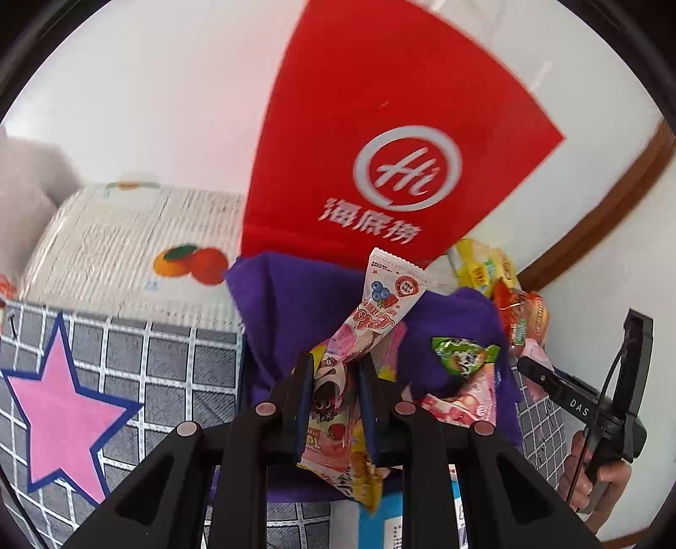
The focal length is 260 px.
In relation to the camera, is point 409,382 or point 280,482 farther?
point 409,382

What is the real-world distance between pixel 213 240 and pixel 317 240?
12.0 centimetres

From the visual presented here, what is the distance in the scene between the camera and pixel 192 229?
25.9 centimetres

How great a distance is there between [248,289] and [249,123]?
0.19m

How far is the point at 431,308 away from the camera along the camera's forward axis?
0.30 meters

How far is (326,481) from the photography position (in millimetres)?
153

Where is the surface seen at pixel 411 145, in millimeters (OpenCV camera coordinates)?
(55, -104, 156)

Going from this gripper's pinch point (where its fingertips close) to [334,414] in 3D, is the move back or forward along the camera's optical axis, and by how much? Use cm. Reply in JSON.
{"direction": "back", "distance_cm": 2.4}

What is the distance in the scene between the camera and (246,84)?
18.7 centimetres

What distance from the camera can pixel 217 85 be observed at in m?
0.18

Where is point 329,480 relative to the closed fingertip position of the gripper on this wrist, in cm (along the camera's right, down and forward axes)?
(-0.3, 9.1, 1.1)

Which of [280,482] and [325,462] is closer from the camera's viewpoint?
[325,462]

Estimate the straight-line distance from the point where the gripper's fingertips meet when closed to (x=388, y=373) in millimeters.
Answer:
68

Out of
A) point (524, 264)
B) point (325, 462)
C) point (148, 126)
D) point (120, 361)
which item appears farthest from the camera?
point (524, 264)

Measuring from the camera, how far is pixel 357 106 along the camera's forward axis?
13.0 cm

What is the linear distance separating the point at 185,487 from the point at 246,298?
0.564ft

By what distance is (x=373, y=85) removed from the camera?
116 millimetres

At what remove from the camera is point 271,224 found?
9.05 inches

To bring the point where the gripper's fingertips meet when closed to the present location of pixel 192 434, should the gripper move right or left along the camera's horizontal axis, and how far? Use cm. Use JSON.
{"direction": "left", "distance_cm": 4.1}

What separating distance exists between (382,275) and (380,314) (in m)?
0.02

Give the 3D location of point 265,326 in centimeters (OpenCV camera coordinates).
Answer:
(-5.7, 2.8, 21.0)

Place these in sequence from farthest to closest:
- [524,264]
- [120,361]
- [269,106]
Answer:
[524,264]
[120,361]
[269,106]

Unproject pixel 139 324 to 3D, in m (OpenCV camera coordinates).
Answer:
(-0.171, 0.028, 0.180)

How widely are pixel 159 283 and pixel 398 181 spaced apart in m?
0.24

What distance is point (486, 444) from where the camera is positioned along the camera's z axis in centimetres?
5.4

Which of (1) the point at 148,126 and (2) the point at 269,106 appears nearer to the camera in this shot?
(2) the point at 269,106

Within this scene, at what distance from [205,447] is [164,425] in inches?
5.65
